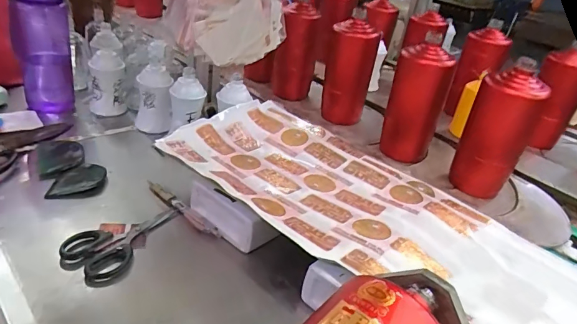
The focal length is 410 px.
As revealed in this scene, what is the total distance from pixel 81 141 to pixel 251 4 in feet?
1.058

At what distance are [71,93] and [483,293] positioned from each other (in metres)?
0.679

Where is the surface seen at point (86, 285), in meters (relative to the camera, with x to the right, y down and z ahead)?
(-0.193, 0.118, 0.390)

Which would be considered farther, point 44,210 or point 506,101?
point 506,101

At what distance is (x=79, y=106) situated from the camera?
0.714 metres

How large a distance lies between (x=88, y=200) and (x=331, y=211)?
0.295m

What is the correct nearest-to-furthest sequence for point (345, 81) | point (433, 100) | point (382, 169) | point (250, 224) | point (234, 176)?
point (250, 224), point (234, 176), point (382, 169), point (433, 100), point (345, 81)

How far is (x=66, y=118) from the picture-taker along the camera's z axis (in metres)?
0.646

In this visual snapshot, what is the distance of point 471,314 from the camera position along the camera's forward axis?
1.194 feet

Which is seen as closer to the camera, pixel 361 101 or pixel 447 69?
pixel 447 69

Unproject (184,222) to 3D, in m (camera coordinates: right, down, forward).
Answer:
(-0.127, 0.073, 0.494)

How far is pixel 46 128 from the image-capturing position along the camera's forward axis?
0.610 metres

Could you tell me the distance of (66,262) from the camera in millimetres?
407

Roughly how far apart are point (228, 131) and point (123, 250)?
22.8cm

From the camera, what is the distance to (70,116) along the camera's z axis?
0.648 metres

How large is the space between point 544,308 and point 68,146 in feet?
1.985

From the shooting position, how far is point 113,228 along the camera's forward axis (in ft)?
1.502

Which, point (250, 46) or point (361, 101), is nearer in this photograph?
point (250, 46)

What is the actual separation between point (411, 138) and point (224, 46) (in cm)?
31.9

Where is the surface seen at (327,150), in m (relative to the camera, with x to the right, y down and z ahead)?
(0.055, -0.016, 0.580)

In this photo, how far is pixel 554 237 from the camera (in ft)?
1.791

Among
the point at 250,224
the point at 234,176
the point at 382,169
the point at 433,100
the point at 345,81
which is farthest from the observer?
the point at 345,81

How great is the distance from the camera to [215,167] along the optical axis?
50.3 centimetres
